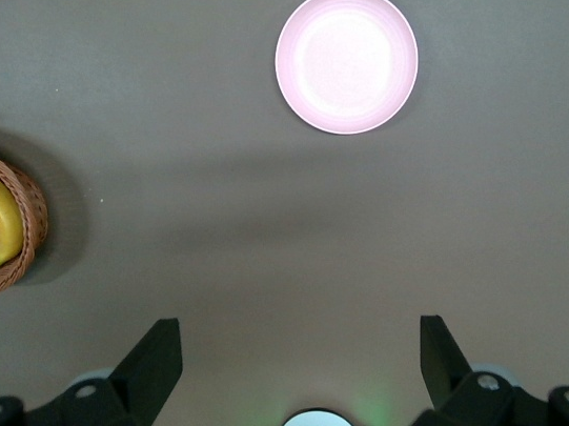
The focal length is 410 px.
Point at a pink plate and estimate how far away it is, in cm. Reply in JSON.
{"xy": [347, 53], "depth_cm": 57.2}
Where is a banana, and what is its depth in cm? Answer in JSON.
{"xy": [5, 221], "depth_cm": 59.3}
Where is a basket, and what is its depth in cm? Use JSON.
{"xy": [28, 197], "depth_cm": 60.6}
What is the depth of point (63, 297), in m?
0.680
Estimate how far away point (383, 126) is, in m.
0.597
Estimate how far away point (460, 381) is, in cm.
11.1
